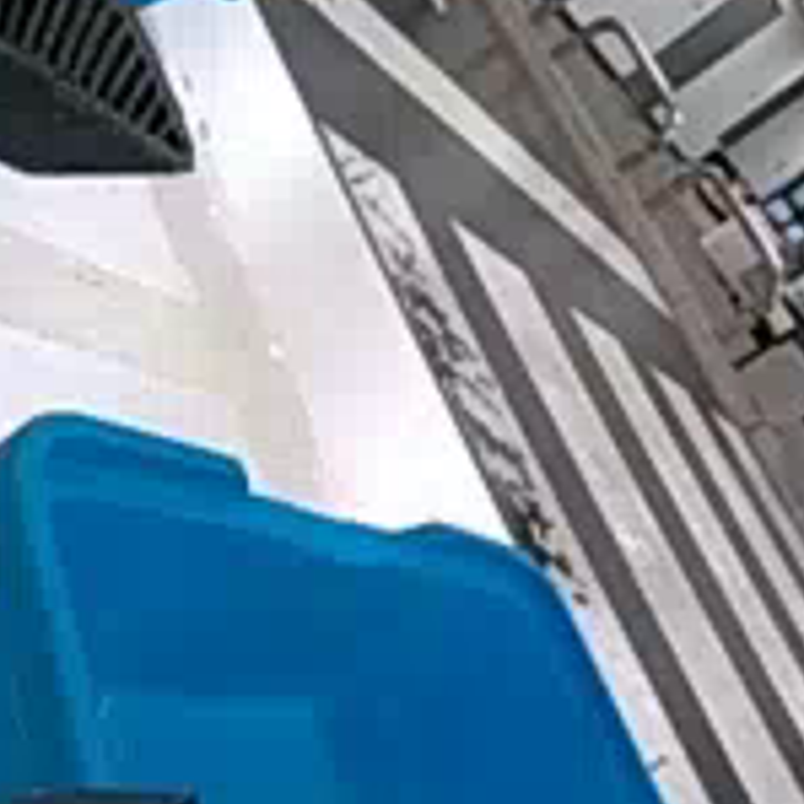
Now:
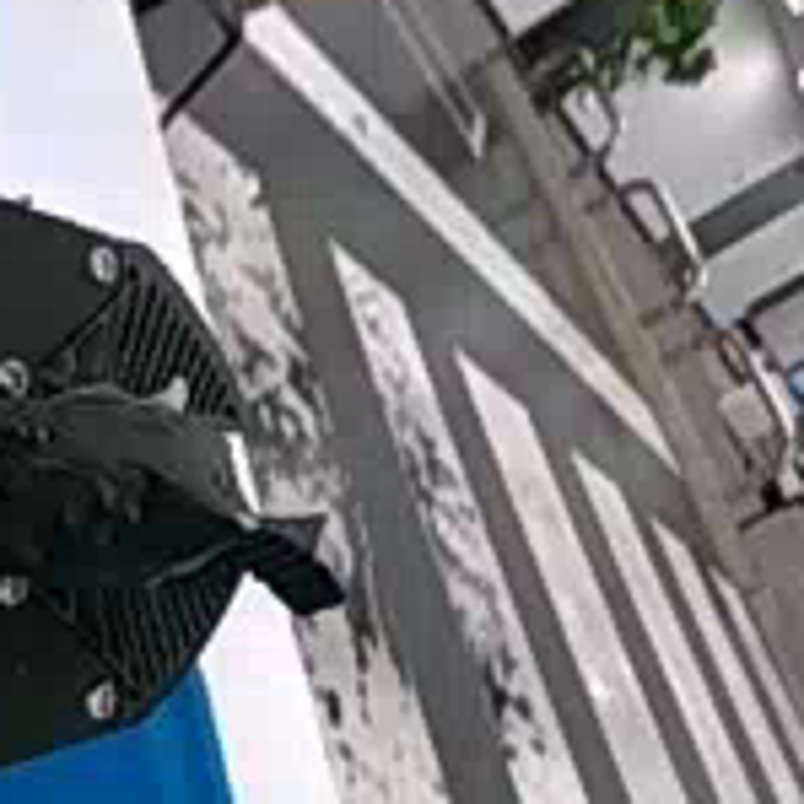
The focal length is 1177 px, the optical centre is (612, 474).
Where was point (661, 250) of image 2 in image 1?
[629, 90]
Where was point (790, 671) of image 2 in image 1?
[795, 503]
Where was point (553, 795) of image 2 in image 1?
[600, 642]
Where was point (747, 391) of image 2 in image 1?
[729, 228]
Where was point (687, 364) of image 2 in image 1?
[669, 207]
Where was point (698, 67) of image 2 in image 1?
out of view
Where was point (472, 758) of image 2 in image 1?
hidden
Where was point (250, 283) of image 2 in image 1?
hidden
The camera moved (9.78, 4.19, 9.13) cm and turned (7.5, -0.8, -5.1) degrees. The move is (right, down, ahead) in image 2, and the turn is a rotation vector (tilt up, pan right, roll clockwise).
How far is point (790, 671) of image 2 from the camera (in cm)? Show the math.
Match in image 1: (795, 503)
Lens distortion: small
Corrected for the turn = (795, 503) rotated by (-7.5, 0.8, 5.1) degrees = (804, 676)
Shift in x = 804 - 790 = 14 px
Pixels from centre = 804 - 612 = 192 px
Depth = (focal length × move right - pixels from centre × move ahead) / shift = (1177 × 9.78 - 192 × 9.13) / 14 = (11511.06 - 1752.96) / 14 = 9758.1 / 14 = 697.0 cm
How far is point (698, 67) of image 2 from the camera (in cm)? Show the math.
Match in image 1: out of view, so can't triangulate
Depth ≈ 739.5 cm
